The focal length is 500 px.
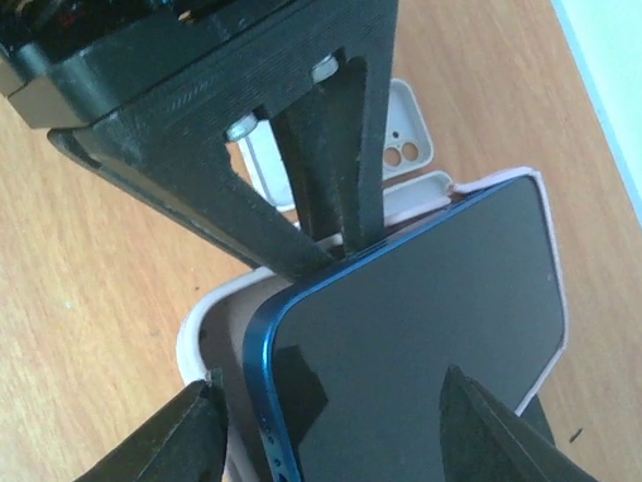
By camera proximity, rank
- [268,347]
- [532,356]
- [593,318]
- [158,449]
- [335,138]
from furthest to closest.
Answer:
[593,318], [532,356], [335,138], [268,347], [158,449]

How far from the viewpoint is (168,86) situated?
2.84 inches

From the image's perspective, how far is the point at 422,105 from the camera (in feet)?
1.362

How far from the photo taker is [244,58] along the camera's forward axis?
7.9 centimetres

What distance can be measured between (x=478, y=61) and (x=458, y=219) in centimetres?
35.5

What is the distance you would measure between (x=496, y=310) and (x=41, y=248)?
0.270m

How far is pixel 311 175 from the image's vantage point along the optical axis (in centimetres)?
13.1

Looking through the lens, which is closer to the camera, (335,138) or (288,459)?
(288,459)

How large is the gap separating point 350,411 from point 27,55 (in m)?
0.088

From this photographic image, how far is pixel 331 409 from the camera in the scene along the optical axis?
100mm

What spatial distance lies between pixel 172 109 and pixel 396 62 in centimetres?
37.1

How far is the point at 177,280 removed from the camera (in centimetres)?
32.8

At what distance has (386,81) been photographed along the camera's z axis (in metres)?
0.107

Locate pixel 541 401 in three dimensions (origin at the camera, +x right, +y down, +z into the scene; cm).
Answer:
(18.6, 13.5, 41.6)

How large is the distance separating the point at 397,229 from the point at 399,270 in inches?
0.71

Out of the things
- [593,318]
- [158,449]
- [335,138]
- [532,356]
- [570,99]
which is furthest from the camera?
[570,99]

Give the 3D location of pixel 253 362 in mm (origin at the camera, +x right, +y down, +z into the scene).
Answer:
(-12, 22, 93)

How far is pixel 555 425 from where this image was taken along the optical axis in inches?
16.45

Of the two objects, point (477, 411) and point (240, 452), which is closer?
point (477, 411)

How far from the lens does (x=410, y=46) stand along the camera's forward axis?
419 millimetres

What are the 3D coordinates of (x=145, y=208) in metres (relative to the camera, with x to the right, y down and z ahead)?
(-0.115, -0.022, 0.327)

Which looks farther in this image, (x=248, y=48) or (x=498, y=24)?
(x=498, y=24)

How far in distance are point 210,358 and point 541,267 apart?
12.7 cm
